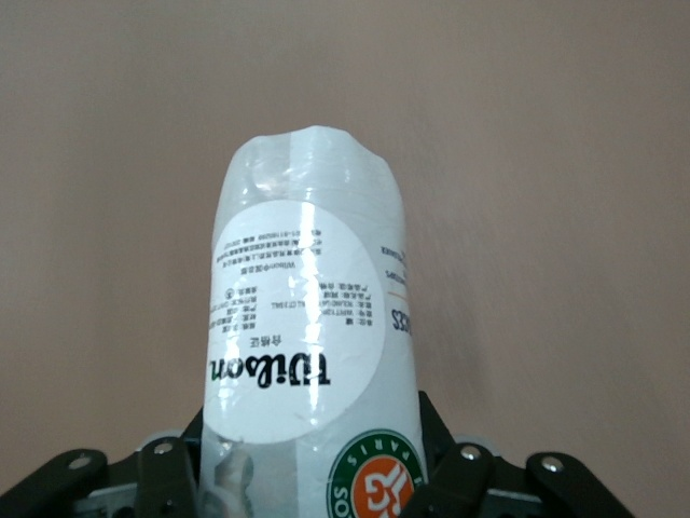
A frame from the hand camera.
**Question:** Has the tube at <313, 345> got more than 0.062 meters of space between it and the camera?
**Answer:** yes

